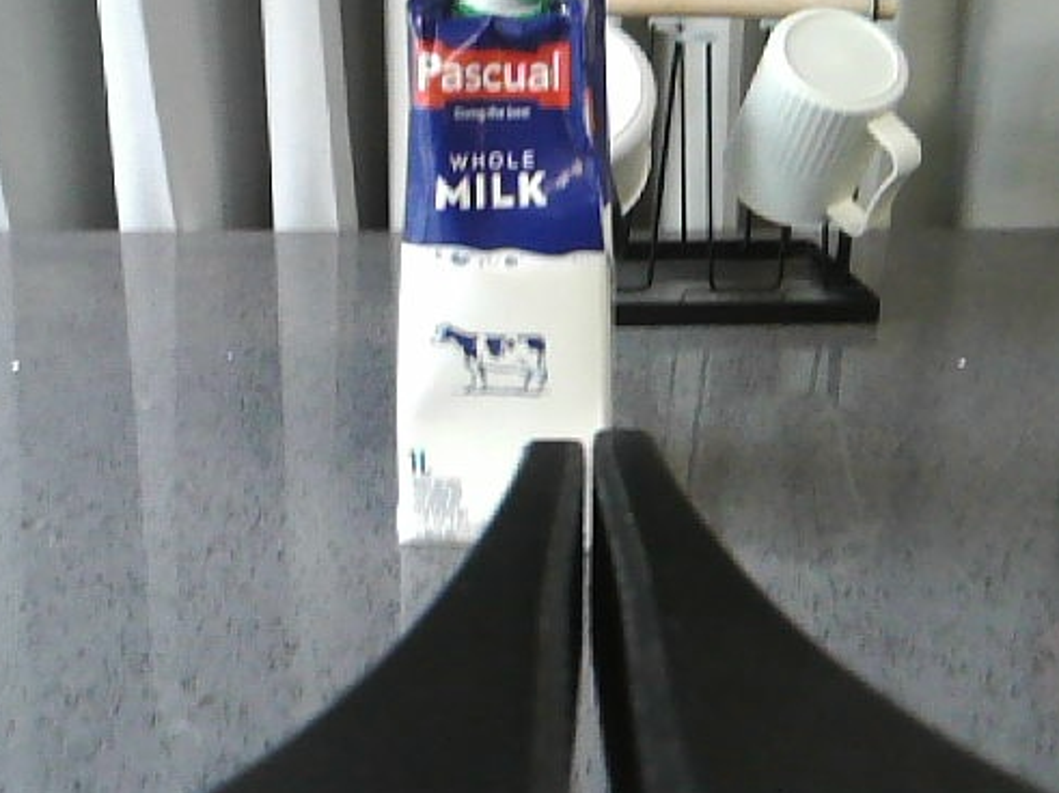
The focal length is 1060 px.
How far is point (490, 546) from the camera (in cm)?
8.9
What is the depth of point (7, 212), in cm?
74.3
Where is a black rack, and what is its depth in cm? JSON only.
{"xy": [758, 276], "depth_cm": 66.8}
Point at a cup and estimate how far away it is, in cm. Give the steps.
Location: (814, 121)
Endpoints: (794, 222), (875, 24)
Size in pixels = sqrt((875 - 794)^2 + (222 - 24)^2) = 214 px
Physical size ≈ 11.4 cm
Depth = focal length * physical size / size in pixels = 1060 * 11.4 / 214 = 56.5 cm
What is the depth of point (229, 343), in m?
0.554
